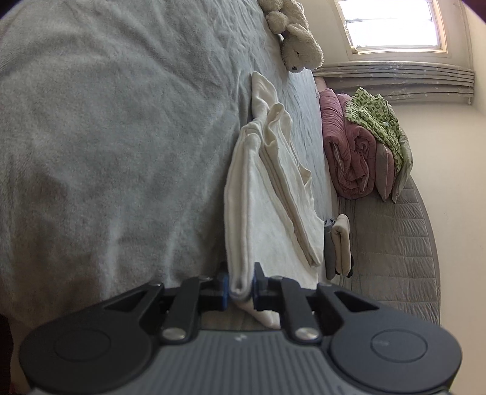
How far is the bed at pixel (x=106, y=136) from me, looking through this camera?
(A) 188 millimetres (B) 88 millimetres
B
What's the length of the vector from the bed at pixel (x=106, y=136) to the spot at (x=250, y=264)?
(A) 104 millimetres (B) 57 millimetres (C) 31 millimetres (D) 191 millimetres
A
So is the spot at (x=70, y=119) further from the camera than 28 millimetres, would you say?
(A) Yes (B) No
A
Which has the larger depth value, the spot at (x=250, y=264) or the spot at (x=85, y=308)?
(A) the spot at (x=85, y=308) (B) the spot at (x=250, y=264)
B
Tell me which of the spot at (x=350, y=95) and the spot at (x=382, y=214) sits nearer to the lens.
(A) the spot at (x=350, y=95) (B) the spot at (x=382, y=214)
B
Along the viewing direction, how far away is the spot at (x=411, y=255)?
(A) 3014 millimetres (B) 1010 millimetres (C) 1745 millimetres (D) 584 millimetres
B
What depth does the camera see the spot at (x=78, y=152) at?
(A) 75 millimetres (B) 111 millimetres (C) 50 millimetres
A
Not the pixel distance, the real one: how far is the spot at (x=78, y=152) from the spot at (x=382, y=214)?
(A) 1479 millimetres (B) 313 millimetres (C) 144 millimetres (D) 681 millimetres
A
